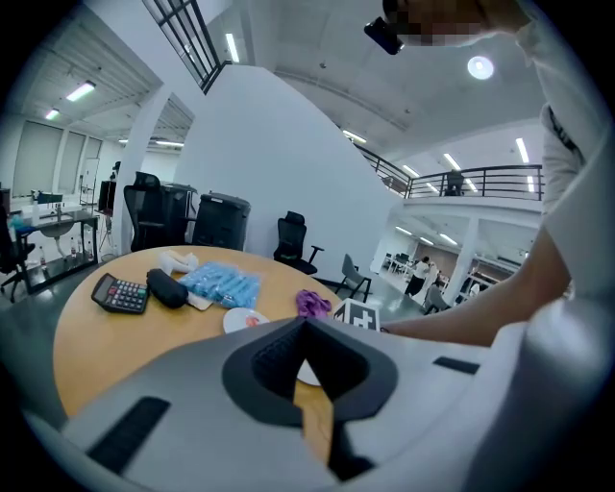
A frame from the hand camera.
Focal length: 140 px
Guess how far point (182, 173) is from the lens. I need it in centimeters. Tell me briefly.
Point (182, 173) has a depth from the camera of 174.6 cm.
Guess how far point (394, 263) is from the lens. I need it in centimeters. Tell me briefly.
Point (394, 263) appears at a camera distance of 577.7 cm.
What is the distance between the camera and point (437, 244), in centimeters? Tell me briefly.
The camera is separated from point (437, 244) by 495.3 cm.
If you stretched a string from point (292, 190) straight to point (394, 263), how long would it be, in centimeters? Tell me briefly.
Point (292, 190) and point (394, 263) sit about 570.5 cm from each other.
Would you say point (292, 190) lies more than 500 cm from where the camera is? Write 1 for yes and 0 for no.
0
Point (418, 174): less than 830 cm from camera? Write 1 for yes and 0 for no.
1
